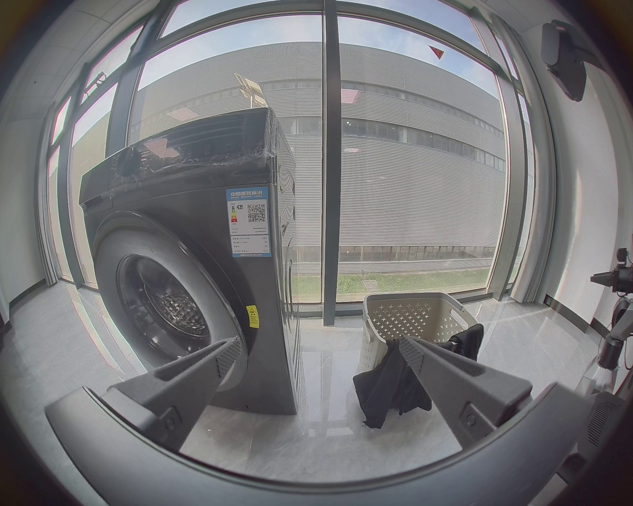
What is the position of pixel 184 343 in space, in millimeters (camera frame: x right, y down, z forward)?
(-376, 258, 380)

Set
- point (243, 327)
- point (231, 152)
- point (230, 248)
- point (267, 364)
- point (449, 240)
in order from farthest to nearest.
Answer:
point (449, 240)
point (267, 364)
point (243, 327)
point (230, 248)
point (231, 152)

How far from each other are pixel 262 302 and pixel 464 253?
1362mm

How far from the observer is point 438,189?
2.814ft

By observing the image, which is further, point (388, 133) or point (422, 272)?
point (422, 272)

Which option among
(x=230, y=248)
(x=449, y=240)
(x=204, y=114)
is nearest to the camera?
(x=230, y=248)

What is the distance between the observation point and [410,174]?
0.832 m

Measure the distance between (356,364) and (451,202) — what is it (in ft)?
3.549

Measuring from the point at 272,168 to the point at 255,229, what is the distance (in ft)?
0.309

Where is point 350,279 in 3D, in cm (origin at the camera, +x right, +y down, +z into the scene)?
(20.6, 15.8, 101.9)

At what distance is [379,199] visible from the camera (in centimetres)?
87.6

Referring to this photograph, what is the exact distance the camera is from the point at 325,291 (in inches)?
33.66

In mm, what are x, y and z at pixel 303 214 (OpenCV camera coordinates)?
(-64, -200, 872)

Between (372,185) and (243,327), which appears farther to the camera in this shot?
(372,185)

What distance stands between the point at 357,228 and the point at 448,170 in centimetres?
69.4

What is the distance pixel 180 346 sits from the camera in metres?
0.366

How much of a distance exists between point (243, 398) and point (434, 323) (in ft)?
2.517

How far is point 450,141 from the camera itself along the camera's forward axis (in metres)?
0.756

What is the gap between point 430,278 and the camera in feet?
3.425

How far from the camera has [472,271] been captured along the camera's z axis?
1048mm

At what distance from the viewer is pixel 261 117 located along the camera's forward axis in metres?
0.201

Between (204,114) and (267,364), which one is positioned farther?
(204,114)

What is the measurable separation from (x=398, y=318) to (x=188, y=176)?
77.6 centimetres
